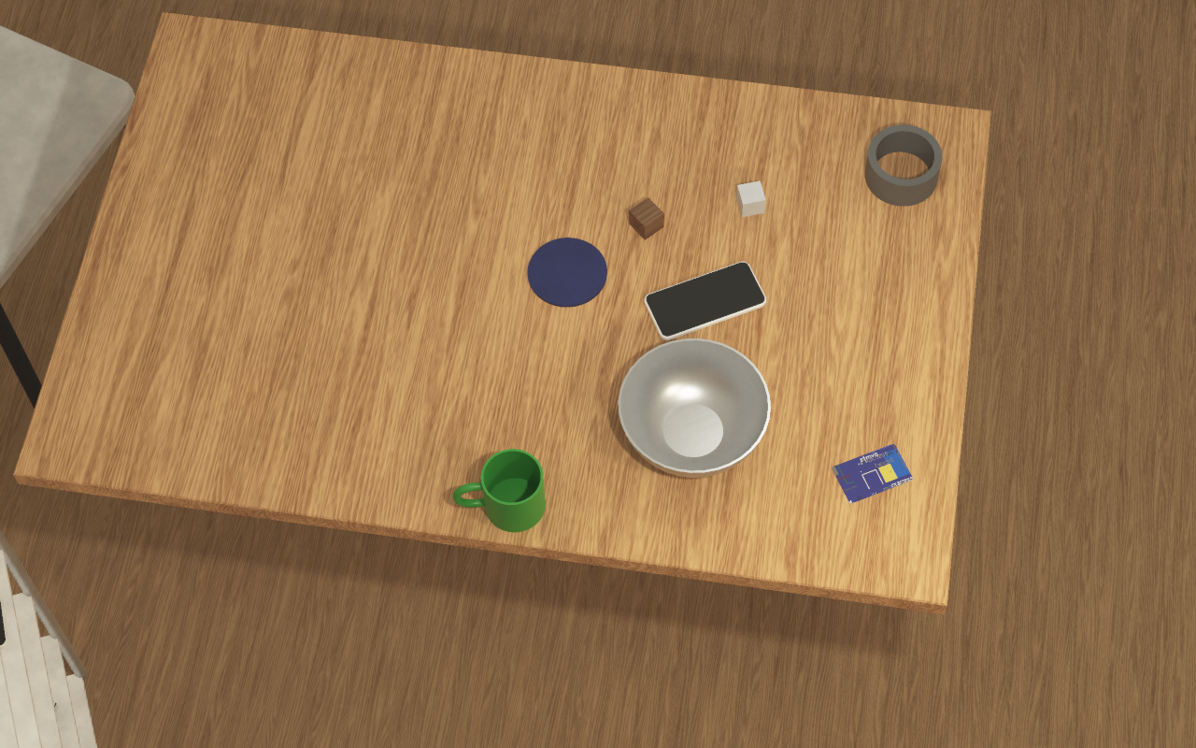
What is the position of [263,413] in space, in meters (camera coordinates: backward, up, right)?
(-2.717, -0.050, -0.419)

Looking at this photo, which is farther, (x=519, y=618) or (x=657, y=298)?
(x=519, y=618)

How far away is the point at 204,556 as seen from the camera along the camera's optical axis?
3.50 metres

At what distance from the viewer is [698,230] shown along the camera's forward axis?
283.7cm

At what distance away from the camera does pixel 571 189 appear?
9.421 feet

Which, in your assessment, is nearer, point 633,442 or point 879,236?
point 633,442

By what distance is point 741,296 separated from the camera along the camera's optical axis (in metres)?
2.78

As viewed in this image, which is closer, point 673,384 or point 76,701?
point 673,384

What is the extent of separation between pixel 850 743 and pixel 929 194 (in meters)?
0.94

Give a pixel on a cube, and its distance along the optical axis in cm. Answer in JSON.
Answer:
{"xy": [646, 218], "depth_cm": 280.9}

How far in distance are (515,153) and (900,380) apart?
0.60 meters

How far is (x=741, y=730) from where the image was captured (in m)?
3.34

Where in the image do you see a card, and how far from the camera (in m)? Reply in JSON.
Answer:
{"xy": [872, 473], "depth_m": 2.662}

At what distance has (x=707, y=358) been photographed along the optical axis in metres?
2.69

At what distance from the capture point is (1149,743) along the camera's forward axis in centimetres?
331.8

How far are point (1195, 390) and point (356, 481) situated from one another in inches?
63.03

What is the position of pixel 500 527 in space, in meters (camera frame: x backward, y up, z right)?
(-2.631, -0.186, -0.118)

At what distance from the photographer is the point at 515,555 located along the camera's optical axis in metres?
3.49

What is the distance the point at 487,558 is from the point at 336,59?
90.4 cm
